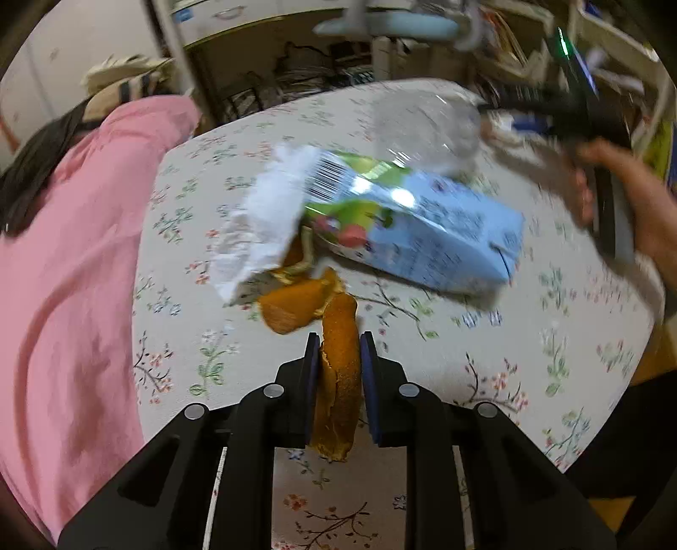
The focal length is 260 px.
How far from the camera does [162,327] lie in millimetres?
154

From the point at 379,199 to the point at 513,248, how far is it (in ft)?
0.248

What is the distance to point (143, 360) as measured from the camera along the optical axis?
0.459 ft

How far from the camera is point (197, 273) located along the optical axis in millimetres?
176

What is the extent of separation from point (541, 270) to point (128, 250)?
0.361 m

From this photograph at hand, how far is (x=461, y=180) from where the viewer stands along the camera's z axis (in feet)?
0.675

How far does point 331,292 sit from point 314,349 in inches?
1.92

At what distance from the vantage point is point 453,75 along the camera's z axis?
0.702 metres

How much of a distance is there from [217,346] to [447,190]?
6.47 inches

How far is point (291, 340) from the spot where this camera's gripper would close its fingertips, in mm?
30

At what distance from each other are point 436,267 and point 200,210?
0.206 meters

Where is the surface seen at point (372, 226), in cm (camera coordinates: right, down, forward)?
(1.9, -2.6, 13.6)

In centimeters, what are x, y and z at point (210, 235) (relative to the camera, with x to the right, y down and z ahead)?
(-10.4, -3.3, 19.6)

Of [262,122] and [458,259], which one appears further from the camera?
[262,122]

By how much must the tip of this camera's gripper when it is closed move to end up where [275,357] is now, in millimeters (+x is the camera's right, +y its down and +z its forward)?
(-35, 12, 10)

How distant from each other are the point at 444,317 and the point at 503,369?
5.0 cm

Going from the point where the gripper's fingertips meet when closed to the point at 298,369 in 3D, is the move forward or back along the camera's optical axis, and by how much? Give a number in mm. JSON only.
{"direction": "back", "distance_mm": 40}

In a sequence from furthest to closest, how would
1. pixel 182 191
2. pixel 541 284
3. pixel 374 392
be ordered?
pixel 182 191 > pixel 541 284 > pixel 374 392

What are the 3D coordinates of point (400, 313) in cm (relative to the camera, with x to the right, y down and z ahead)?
(3.7, 2.2, 14.8)

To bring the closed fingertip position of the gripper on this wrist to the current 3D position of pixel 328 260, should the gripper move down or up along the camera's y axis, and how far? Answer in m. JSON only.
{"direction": "up", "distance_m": 0.044}

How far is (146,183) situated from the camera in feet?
0.857

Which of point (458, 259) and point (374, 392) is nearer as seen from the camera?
point (374, 392)

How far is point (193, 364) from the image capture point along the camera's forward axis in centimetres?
13.9

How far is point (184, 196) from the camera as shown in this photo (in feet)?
0.753

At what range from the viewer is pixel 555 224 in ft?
0.558

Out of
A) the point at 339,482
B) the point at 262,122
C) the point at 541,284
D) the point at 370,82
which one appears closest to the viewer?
the point at 339,482

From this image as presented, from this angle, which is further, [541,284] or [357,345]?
[541,284]
